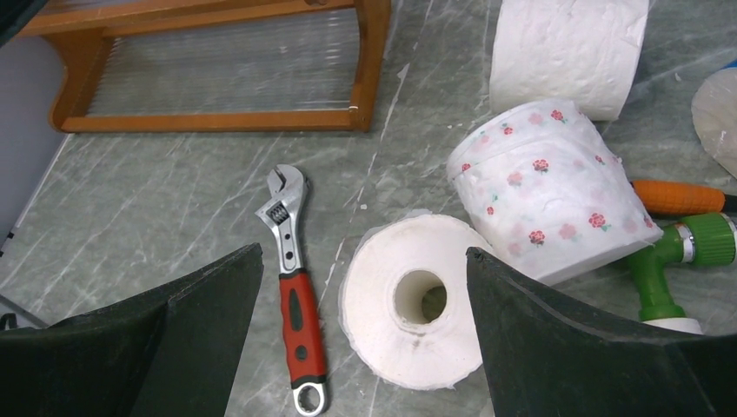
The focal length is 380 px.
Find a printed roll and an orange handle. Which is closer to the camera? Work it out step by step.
Printed roll: pixel (538, 178), depth ~ 24.7 cm
Orange handle: pixel (671, 199), depth ~ 28.9 cm
Comparison: 24.7 < 28.9
Answer: printed roll
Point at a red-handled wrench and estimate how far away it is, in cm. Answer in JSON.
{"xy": [277, 213], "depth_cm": 40.8}
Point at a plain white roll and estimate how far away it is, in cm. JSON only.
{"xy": [567, 43], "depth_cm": 28.0}
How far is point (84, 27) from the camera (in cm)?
37.7
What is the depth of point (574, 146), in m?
0.250
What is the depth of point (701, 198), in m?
0.285
